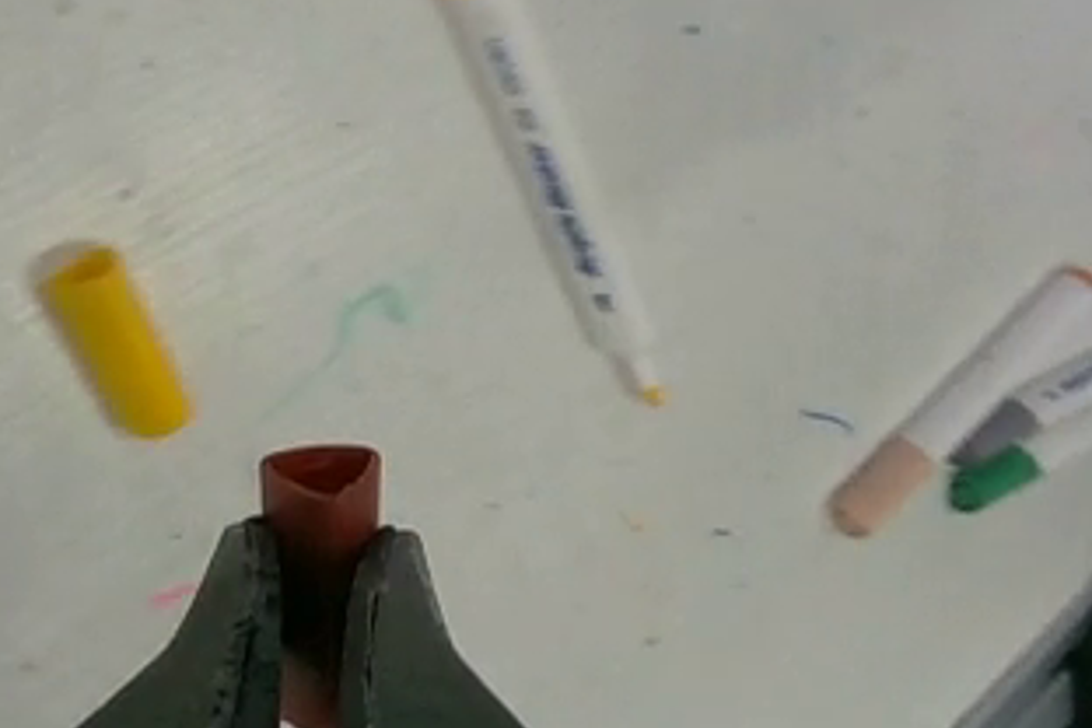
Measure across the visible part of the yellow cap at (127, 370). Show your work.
Actual size ≈ 3.2 cm
Endpoints: (70, 256), (159, 434)
Size in the image = √((159 - 70)² + (434 - 256)²) = 199 px
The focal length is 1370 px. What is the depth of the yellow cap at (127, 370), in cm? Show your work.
Depth = focal length × actual size / size in the image = 1370 × 3.2 / 199 = 22.0 cm
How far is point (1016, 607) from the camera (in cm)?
43.9
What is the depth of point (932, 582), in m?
0.402
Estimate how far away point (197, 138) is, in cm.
22.6
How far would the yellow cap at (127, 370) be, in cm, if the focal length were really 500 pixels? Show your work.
Depth = focal length × actual size / size in the image = 500 × 3.2 / 199 = 8.0 cm
